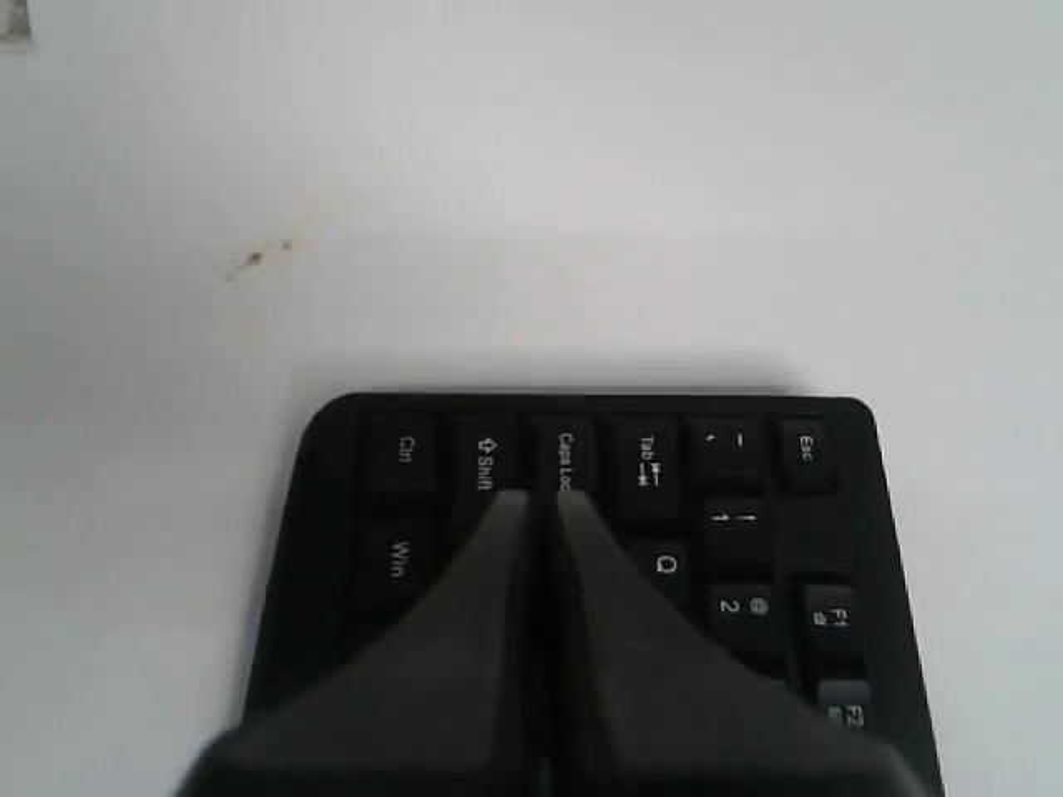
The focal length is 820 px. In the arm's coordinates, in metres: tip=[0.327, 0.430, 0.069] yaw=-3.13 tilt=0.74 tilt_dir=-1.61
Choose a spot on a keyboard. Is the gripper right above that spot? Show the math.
Keyboard: pixel (748, 502)
Spot straight below the gripper: (512, 631)
Error right in the image ~ 0.052 m
Error up in the image ~ 0.027 m
Image right, in the arm's axes = (cos(yaw), sin(yaw)) = (cos(-3.13), sin(-3.13)) = (-1.000, -0.012)
Image up, in the arm's axes = (-sin(yaw), cos(yaw)) = (0.012, -1.000)
Move = error right * image right + error up * image up = 0.052 * (-1.000, -0.012) + 0.027 * (0.012, -1.000) = (-0.052, -0.028) m
New position = tip + move = (0.327, 0.430) + (-0.052, -0.028) = (0.275, 0.402) m
Distance to move = sqrt((-0.052)**2 + (-0.028)**2) = 0.059 m
Lined up (within 0.02 m)? 0.059 >= 0.02, so no
